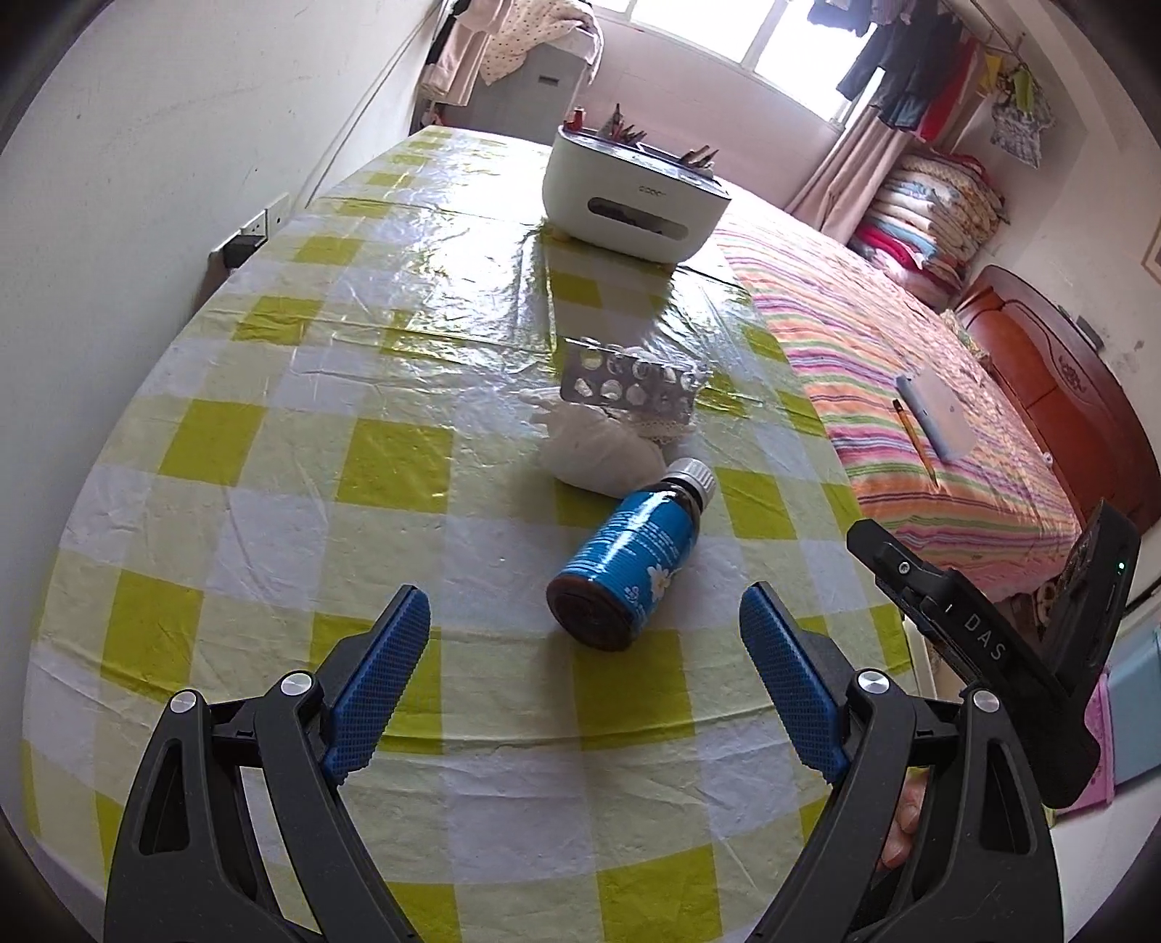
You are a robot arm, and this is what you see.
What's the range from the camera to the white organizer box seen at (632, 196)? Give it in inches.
About 15 in
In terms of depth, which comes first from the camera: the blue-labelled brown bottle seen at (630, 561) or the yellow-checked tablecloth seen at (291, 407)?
The blue-labelled brown bottle
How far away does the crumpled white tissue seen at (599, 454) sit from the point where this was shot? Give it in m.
About 0.23 m
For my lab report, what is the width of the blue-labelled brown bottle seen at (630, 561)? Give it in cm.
About 4 cm
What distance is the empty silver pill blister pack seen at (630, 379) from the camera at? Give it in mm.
About 245 mm
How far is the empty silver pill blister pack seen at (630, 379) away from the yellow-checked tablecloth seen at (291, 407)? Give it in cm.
About 20 cm
